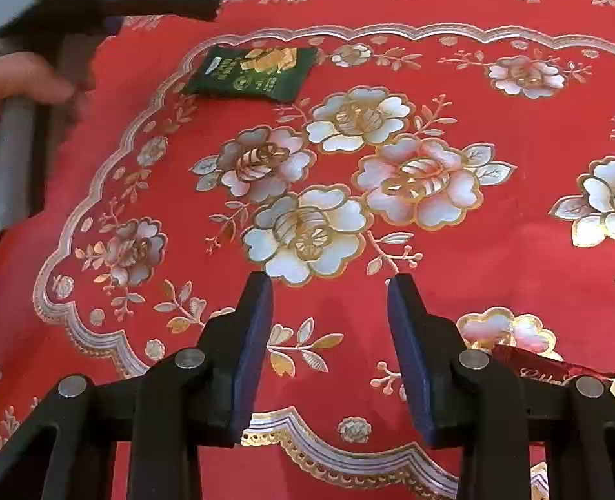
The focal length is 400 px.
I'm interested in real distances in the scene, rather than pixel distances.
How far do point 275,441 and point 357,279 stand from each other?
0.076m

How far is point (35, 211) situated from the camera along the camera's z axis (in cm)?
17.7

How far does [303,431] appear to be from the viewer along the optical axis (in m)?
0.145

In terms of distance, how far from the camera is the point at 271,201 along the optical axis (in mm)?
204

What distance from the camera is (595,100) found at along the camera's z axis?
0.168m

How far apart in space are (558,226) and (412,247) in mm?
67

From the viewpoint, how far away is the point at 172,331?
184 millimetres

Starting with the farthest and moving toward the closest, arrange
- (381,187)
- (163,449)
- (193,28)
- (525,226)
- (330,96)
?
1. (193,28)
2. (330,96)
3. (381,187)
4. (525,226)
5. (163,449)

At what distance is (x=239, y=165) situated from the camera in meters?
0.224

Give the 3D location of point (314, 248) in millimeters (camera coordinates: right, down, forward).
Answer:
(3, -1, 183)

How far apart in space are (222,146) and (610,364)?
234mm

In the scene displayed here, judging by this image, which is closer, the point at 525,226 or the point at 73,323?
the point at 525,226

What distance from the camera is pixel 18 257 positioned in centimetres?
25.8

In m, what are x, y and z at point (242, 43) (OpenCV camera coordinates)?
(-0.057, -0.170, 0.298)

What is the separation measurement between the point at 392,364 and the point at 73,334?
178 millimetres

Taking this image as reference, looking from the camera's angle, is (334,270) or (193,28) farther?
(193,28)

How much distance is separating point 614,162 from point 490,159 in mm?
67

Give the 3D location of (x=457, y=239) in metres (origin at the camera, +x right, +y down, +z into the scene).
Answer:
(0.064, -0.003, 0.162)

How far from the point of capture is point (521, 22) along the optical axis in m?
0.214

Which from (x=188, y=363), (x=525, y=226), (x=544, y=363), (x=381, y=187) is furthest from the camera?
(x=381, y=187)

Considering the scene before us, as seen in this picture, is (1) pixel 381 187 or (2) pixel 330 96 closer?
(1) pixel 381 187

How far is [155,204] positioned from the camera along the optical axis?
23.1 cm

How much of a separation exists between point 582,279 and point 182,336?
179 mm
